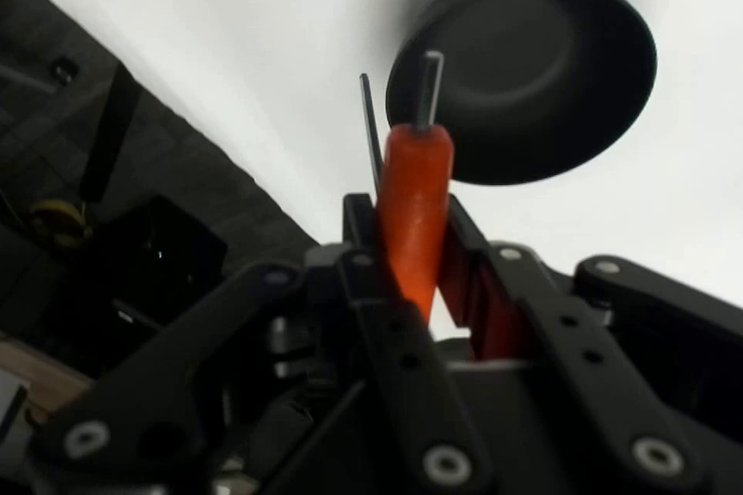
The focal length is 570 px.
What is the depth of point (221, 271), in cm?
212.5
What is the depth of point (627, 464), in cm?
6.9
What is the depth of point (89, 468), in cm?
7.3
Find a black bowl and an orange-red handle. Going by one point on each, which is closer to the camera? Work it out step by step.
Black bowl: pixel (541, 38), depth ≈ 40.5 cm
Orange-red handle: pixel (411, 204), depth ≈ 14.7 cm
Depths: 14.7 < 40.5
Closer: orange-red handle
